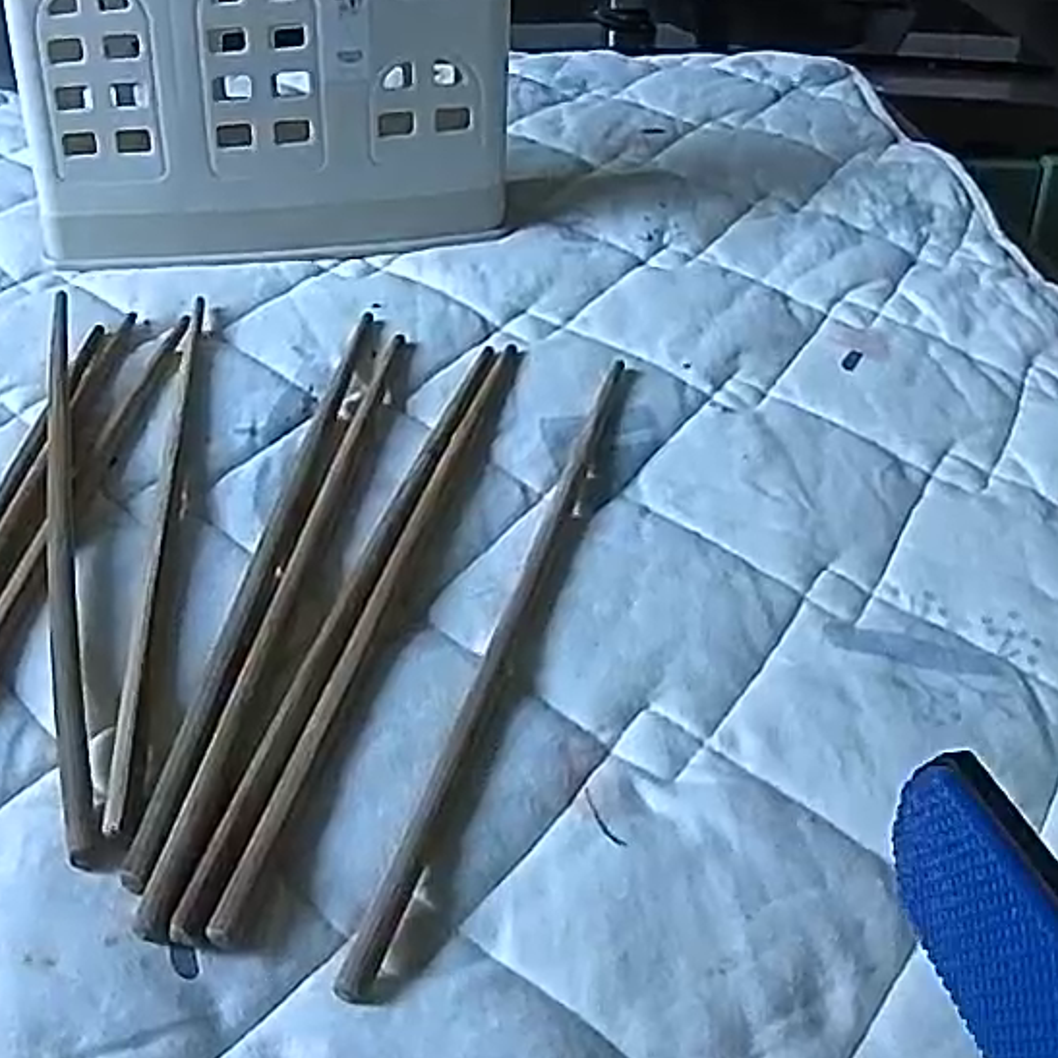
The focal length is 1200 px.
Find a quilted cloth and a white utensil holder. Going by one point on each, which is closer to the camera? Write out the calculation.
Quilted cloth: at (793, 472), depth ≈ 34.7 cm
White utensil holder: at (256, 76), depth ≈ 43.2 cm
Depths: 34.7 < 43.2
Closer: quilted cloth
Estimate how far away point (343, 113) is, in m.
0.45
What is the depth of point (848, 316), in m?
0.43
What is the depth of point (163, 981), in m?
0.22
